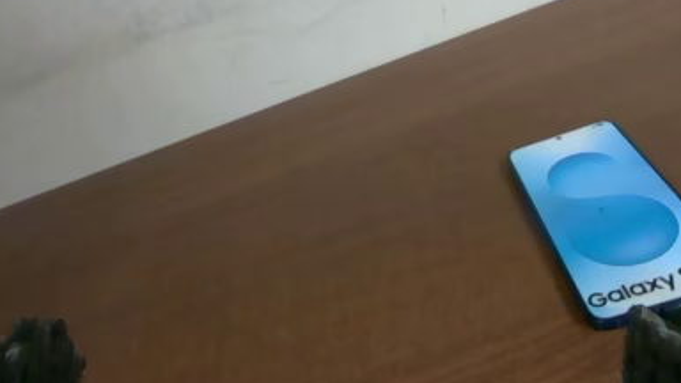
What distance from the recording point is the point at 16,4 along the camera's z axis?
56.0cm

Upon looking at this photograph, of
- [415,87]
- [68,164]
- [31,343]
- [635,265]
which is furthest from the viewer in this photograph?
[68,164]

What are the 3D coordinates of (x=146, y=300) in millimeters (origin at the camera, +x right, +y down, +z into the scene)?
(-143, 79, 434)

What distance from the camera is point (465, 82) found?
525 millimetres

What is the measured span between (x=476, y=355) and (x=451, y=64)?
0.341 metres

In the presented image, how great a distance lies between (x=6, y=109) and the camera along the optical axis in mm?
617

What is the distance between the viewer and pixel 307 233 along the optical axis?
430 mm

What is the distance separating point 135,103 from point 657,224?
1.703 feet

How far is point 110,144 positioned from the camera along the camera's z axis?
0.649 meters

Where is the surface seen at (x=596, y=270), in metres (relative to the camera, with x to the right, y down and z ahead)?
(0.133, 0.041, 0.299)

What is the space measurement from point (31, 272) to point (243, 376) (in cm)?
29.9

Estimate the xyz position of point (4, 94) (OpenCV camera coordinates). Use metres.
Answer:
(-0.356, -0.103, 0.609)

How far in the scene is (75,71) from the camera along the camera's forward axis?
1.972 ft

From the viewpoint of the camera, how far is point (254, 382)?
1.099 feet

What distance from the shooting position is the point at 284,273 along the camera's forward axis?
1.319 ft

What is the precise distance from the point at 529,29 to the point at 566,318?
0.364 metres

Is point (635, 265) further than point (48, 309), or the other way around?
point (48, 309)

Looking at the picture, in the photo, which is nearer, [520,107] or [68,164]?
[520,107]

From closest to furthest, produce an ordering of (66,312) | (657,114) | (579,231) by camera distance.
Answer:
(579,231) → (657,114) → (66,312)

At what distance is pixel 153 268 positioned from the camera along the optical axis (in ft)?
1.525

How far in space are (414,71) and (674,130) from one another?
267mm

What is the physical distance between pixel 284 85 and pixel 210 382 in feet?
1.188
